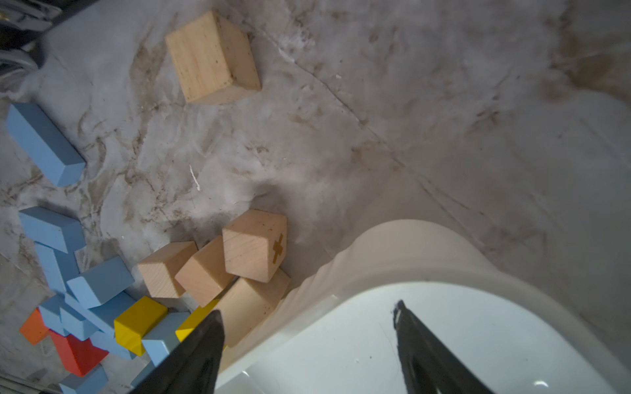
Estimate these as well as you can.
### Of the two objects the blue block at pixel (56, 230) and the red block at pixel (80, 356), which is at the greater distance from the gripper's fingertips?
the red block

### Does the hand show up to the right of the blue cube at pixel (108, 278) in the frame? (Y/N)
Y

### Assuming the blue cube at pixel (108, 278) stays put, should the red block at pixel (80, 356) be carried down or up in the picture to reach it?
up

